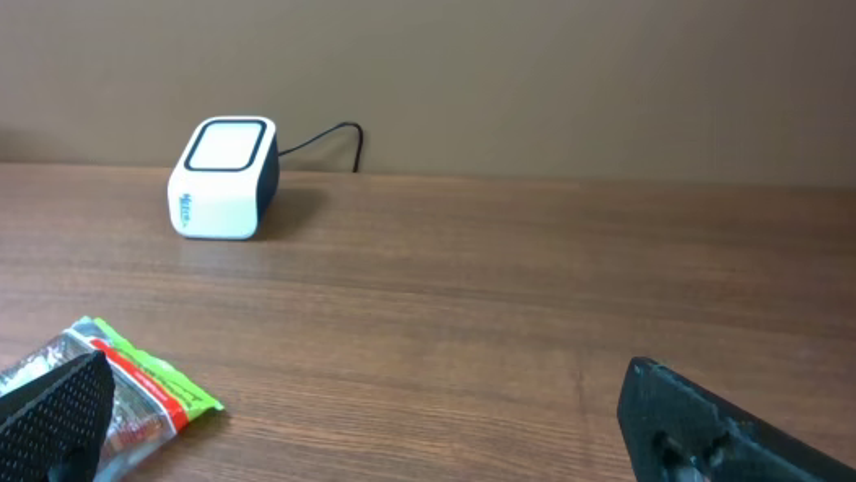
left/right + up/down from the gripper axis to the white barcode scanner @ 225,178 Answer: 13.5 centimetres left, then 12.8 centimetres down
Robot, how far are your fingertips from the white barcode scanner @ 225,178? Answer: 42.6 centimetres
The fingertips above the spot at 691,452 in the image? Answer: yes
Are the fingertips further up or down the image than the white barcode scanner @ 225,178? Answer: down
